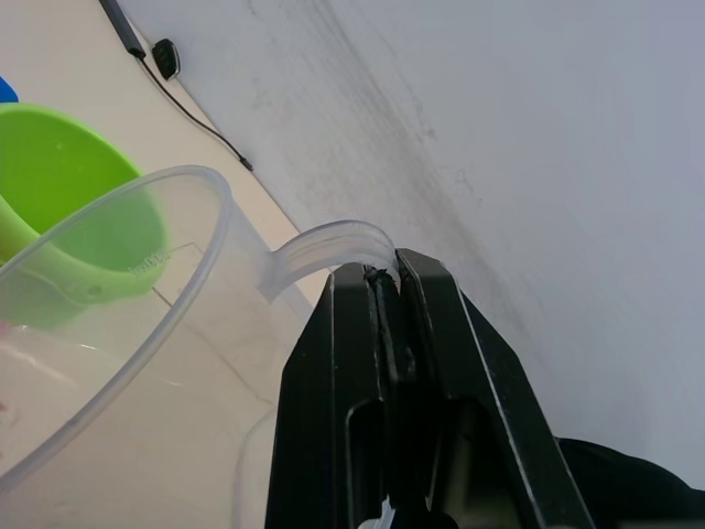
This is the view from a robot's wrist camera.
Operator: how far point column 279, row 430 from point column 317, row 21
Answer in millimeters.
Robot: 714mm
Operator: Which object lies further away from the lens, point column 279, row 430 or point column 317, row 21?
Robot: point column 317, row 21
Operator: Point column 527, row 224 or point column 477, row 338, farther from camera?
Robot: point column 527, row 224
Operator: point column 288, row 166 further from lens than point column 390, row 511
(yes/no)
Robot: yes
